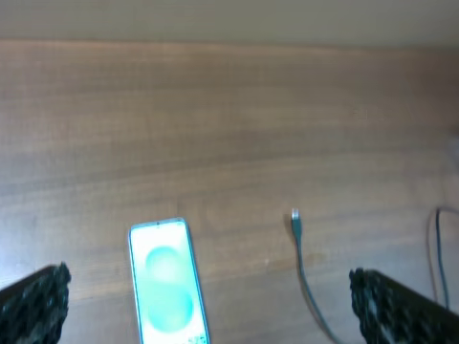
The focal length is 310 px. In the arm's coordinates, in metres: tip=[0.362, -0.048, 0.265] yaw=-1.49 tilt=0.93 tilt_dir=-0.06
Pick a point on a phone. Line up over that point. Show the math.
Phone: pixel (171, 318)
Spot straight below the gripper: (168, 312)
Error right in the image: about 0.004 m
Error up in the image: about -0.006 m
Image right, in the arm's axes = (cos(yaw), sin(yaw)) = (cos(-1.49), sin(-1.49)) = (0.081, -0.997)
Image up, in the arm's axes = (-sin(yaw), cos(yaw)) = (0.997, 0.081)
Move = error right * image right + error up * image up = 0.004 * (0.081, -0.997) + (-0.006) * (0.997, 0.081) = (-0.006, -0.004) m
New position = tip + move = (0.362, -0.048) + (-0.006, -0.004) = (0.356, -0.052) m
Length of the move = sqrt((-0.006)^2 + (-0.004)^2) = 0.007 m
Lined up already (within 0.02 m)? 0.007 < 0.02, so yes
